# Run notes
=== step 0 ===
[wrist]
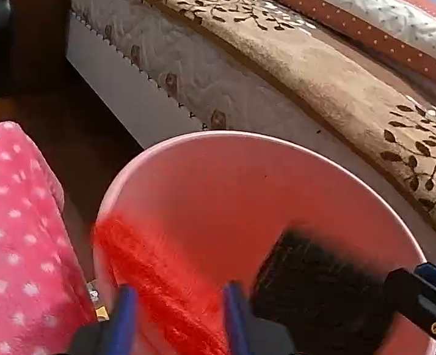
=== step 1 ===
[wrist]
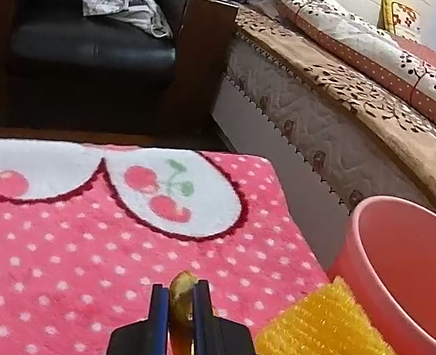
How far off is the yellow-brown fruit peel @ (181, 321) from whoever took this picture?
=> 110 millimeters
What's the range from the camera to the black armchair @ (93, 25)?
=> 1133 millimeters
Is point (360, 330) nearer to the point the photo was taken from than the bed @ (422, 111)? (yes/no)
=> Yes
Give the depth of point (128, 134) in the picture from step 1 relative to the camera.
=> 1309 millimeters
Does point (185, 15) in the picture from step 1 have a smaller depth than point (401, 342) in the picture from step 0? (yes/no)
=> No
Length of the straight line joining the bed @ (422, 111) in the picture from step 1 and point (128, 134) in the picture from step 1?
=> 962 millimeters
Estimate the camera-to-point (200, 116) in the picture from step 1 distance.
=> 1373 millimeters
